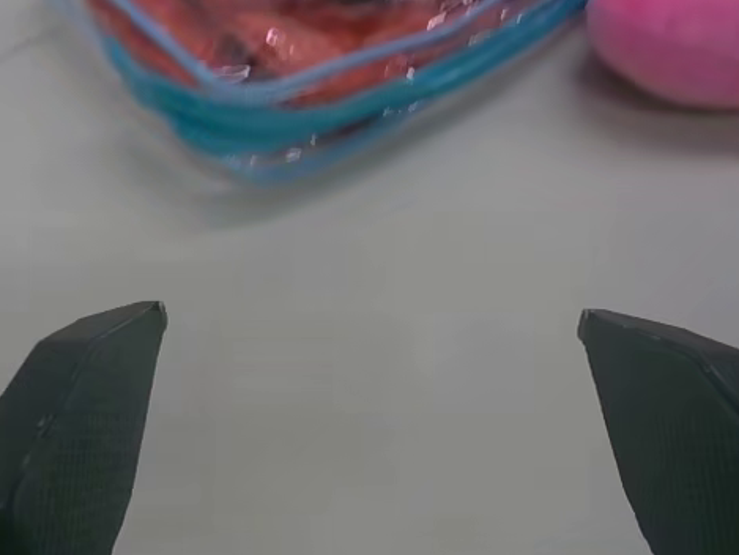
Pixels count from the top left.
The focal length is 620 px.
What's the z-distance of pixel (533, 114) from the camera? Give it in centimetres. 23.6 cm.
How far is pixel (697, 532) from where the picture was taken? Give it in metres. 0.070 m.
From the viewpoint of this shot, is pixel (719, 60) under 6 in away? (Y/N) N.
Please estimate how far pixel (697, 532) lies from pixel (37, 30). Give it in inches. 12.7 in.
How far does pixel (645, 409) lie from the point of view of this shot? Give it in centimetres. 8.2 cm.
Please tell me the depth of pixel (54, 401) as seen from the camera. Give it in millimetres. 63 mm.
